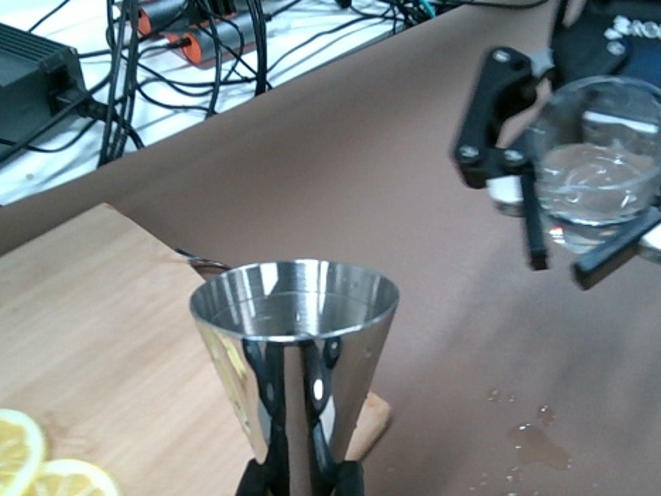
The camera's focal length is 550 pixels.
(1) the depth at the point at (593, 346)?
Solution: Approximately 35.6 centimetres.
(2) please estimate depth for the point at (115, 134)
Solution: Approximately 44.4 centimetres.
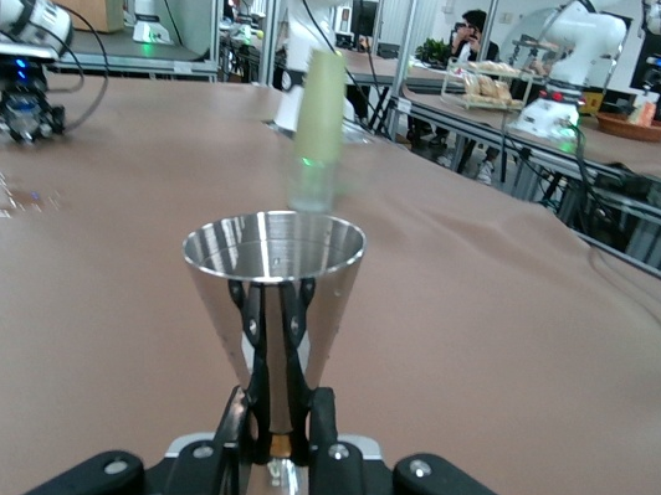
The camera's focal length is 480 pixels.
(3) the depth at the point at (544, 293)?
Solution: Approximately 61.7 centimetres.
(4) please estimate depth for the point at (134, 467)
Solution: Approximately 11.1 centimetres.
